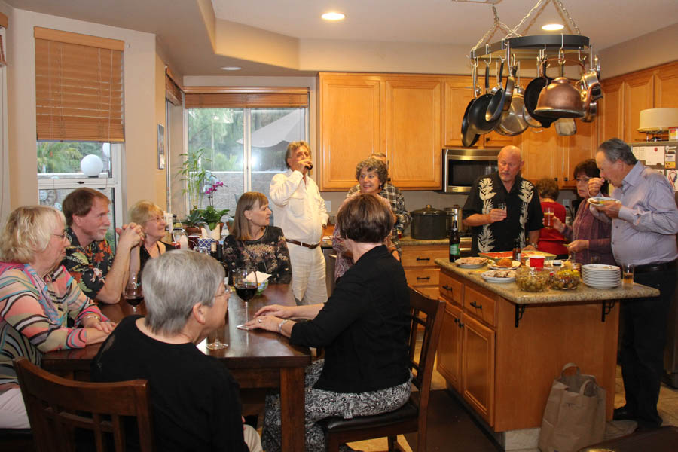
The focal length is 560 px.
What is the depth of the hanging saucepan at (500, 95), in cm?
279.1
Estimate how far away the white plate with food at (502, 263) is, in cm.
309.4
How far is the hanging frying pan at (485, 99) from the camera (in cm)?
299.8
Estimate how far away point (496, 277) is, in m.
2.80
